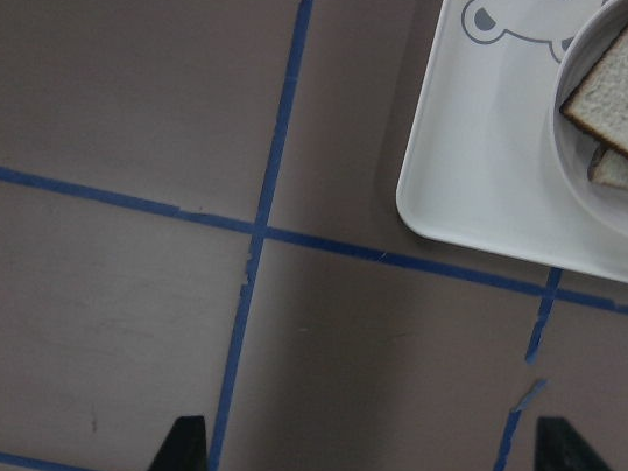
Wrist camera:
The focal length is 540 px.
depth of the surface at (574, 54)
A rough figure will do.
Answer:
39 cm
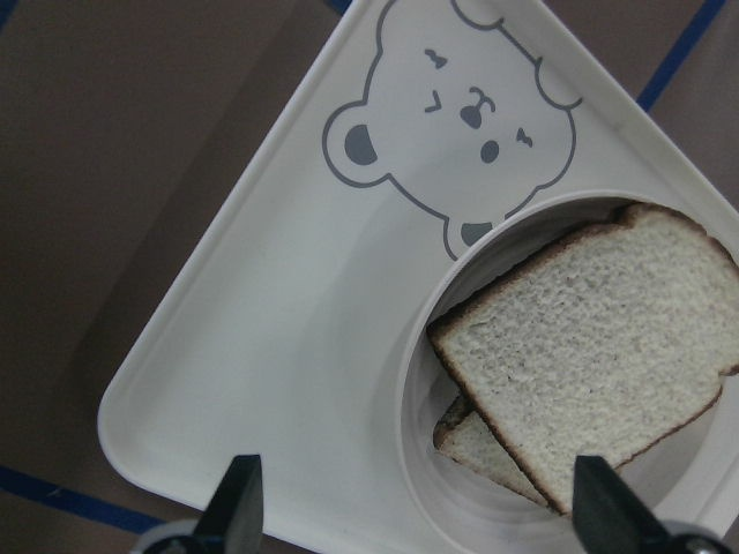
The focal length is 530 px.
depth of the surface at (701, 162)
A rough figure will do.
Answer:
29 cm
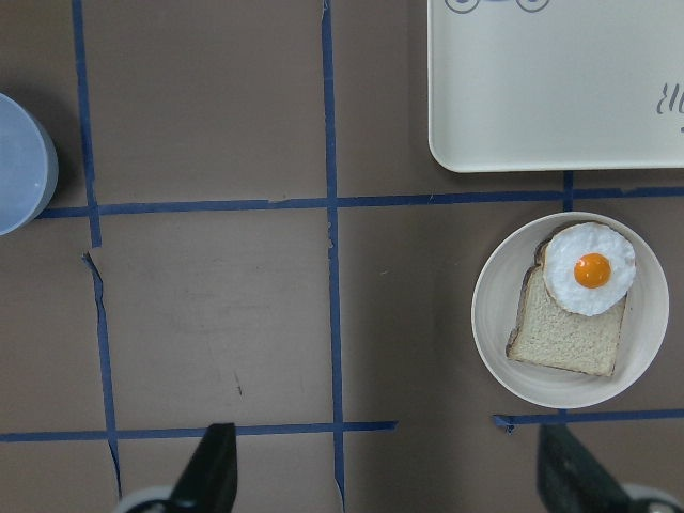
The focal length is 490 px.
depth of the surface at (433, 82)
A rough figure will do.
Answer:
49 cm
